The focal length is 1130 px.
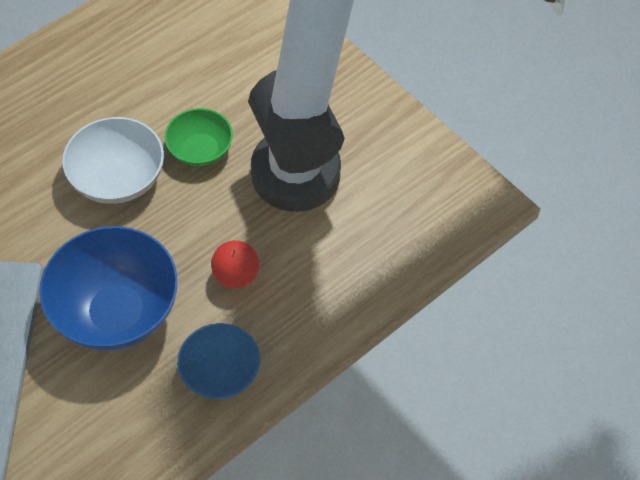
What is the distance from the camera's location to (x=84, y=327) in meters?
1.47

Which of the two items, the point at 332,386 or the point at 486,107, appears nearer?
the point at 332,386

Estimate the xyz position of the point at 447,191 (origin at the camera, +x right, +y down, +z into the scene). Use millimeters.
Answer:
(181, -69, 1598)

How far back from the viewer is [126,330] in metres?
1.47

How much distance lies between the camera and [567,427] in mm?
2246

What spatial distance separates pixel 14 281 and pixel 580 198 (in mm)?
1442

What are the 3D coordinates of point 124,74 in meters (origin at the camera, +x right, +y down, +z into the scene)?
(-0.294, -0.249, 1.698)

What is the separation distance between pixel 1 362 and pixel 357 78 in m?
0.67

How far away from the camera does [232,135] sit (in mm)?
1600

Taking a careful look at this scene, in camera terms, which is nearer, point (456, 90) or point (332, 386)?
point (332, 386)

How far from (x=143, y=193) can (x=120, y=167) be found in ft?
0.25

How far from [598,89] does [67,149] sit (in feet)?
5.05

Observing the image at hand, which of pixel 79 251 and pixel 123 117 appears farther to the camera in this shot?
pixel 123 117

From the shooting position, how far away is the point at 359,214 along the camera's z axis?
1575mm

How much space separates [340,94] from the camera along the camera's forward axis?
1686 mm

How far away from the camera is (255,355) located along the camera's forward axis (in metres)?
1.43

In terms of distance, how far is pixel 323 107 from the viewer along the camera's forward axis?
1.44 m
